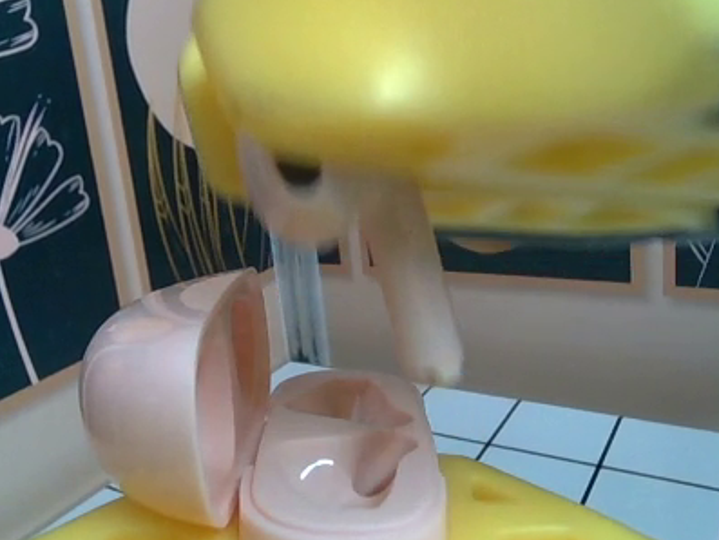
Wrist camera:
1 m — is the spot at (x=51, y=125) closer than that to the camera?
Yep.

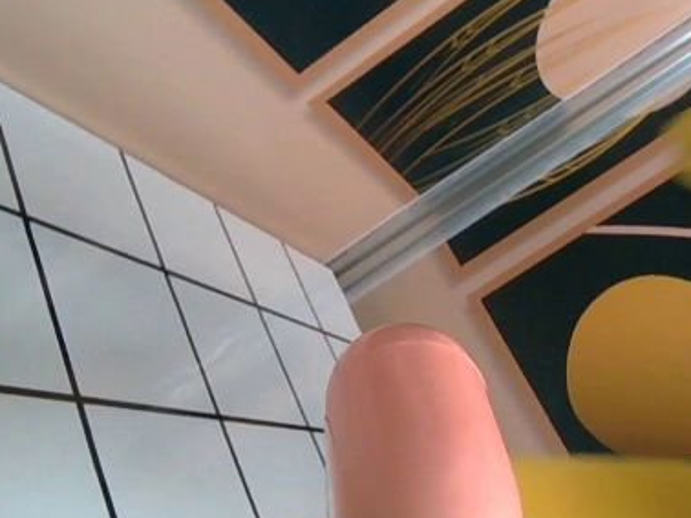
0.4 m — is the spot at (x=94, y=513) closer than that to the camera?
Yep.

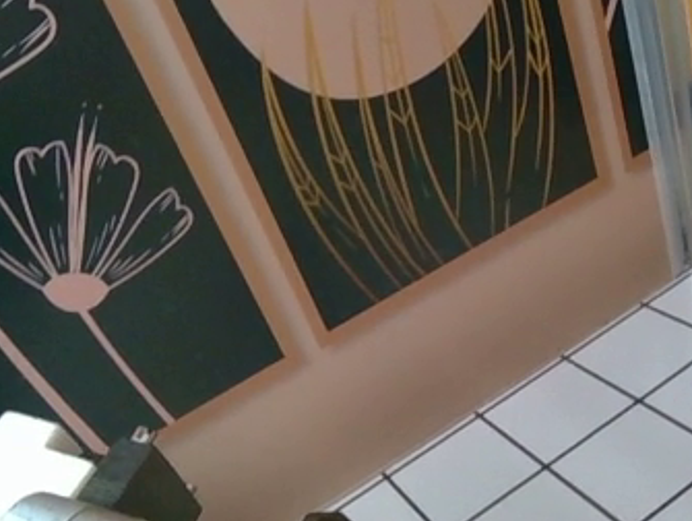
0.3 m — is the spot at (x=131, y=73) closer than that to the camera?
Nope.

